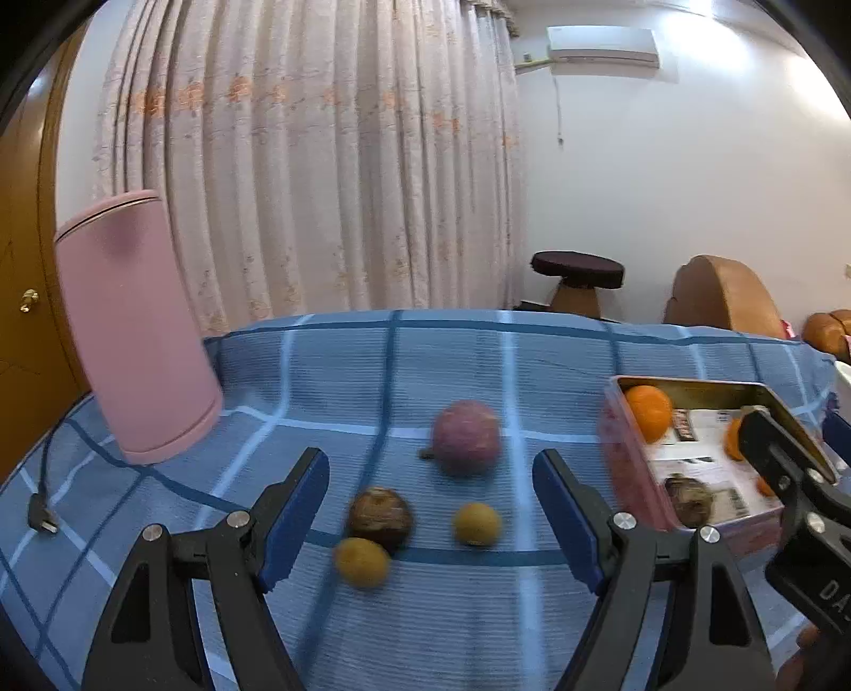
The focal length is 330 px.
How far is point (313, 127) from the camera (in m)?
0.852
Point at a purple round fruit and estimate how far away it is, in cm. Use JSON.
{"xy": [465, 435], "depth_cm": 19.1}
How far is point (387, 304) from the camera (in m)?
1.386
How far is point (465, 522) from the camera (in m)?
0.162
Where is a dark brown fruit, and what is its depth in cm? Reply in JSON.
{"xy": [379, 514], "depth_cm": 16.4}
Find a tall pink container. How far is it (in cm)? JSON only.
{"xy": [166, 380], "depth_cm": 21.5}
